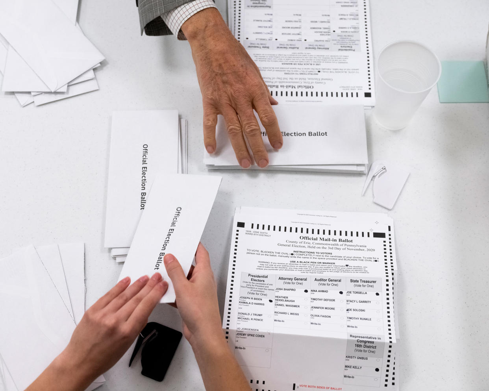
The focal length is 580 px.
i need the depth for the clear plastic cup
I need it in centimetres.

79.9 cm.

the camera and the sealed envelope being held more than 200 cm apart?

No.

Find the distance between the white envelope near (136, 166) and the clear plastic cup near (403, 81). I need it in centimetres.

38.4 cm.

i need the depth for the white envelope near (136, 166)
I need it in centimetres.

79.8 cm.

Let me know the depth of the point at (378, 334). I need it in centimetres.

71.2 cm.

